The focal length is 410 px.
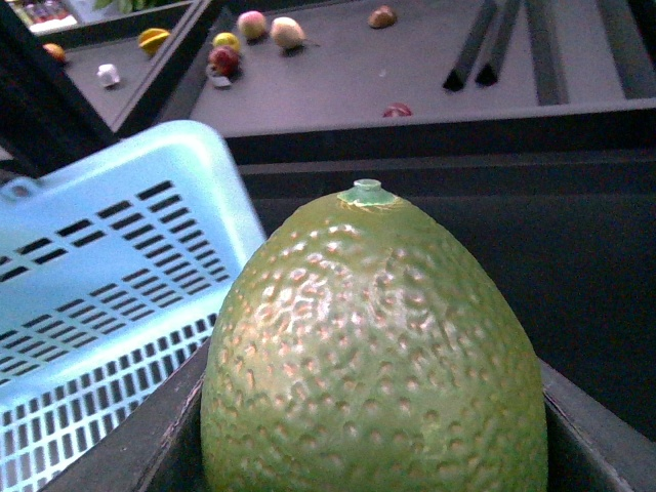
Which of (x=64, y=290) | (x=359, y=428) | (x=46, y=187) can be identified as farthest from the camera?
(x=64, y=290)

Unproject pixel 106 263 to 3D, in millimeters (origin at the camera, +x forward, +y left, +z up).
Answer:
(302, 165, -10)

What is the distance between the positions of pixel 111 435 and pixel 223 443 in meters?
0.018

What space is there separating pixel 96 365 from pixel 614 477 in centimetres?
40.8

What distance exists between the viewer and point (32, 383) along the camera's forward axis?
364 millimetres

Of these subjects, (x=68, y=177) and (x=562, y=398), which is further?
(x=68, y=177)

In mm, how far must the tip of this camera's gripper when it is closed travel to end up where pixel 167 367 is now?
310

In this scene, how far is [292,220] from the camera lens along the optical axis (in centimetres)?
7.8

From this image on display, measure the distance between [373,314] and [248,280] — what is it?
0.080 ft

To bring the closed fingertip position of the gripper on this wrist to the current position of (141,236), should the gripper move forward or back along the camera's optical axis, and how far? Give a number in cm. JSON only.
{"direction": "forward", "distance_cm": 19.4}

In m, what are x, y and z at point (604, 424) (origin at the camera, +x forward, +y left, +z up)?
(0.067, -0.046, -0.029)

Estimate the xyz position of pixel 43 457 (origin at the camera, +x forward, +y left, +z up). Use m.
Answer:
(0.341, 0.240, -0.174)

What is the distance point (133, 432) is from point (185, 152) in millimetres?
216

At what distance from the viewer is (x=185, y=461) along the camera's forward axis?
69 millimetres

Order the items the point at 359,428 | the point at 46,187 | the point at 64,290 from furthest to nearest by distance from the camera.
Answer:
the point at 64,290
the point at 46,187
the point at 359,428

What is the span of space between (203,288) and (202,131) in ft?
0.537

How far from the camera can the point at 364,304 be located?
0.201ft

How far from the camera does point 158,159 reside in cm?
25.3

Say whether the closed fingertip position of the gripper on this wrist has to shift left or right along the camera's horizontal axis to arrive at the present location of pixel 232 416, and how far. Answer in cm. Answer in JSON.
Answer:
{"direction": "left", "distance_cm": 2.3}

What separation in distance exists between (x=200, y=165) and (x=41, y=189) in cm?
9.6

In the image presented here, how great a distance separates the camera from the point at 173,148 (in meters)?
0.251

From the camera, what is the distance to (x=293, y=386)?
0.191 feet

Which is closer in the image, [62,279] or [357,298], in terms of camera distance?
[357,298]

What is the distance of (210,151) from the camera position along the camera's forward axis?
25.4 cm

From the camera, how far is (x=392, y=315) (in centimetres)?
6.1

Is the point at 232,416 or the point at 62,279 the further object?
the point at 62,279

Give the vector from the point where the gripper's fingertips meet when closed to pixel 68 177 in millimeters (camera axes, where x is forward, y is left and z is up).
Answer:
(146, 167, 67)
